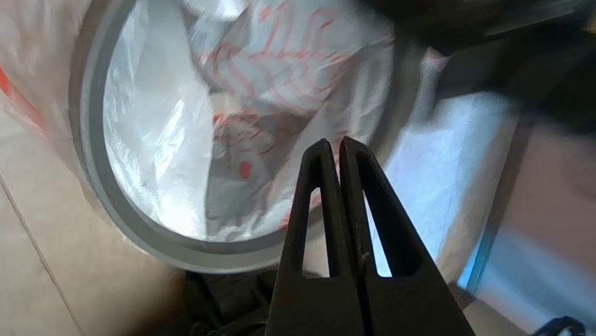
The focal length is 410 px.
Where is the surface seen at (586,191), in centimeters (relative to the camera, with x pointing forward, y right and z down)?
(109.6, 77.4, 6.2)

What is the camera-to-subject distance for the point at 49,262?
0.517 m

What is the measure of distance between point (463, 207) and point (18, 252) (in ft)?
3.489

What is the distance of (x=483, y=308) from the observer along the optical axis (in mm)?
1282

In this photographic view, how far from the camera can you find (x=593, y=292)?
111.5cm

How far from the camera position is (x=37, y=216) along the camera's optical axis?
482 mm

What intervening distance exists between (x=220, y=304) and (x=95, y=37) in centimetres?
44.7

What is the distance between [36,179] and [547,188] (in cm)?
124.5

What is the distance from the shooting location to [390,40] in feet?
1.025

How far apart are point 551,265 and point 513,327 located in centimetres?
22.1

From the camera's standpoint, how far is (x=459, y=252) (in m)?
1.299

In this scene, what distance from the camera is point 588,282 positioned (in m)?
1.120

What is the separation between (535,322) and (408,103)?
4.153 ft

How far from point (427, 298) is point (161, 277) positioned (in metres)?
0.618

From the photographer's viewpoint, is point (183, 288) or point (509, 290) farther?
point (509, 290)

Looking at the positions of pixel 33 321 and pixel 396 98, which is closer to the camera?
pixel 396 98

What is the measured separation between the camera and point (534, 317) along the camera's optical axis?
1265mm

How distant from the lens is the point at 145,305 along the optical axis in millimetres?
640

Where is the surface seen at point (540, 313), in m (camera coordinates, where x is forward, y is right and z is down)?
(1.244, 0.739, 0.444)

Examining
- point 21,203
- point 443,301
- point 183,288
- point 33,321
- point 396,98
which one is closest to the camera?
point 443,301

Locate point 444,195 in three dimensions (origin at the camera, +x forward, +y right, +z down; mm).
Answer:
(1086, 386, 73)

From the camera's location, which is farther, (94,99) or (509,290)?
(509,290)

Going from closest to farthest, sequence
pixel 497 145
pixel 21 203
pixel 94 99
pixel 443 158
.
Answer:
pixel 94 99 → pixel 21 203 → pixel 443 158 → pixel 497 145
